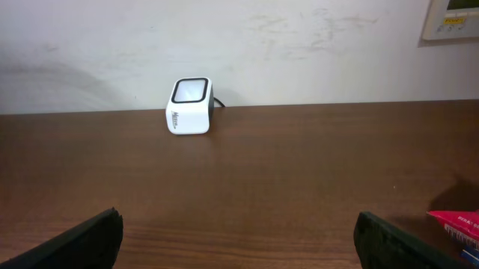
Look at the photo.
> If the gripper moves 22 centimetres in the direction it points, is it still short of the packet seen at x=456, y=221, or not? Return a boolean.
false
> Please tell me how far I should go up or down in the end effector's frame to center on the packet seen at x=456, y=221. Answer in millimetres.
Shift 97 millimetres down.
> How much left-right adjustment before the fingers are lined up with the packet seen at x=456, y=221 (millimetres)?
About 205 millimetres right.
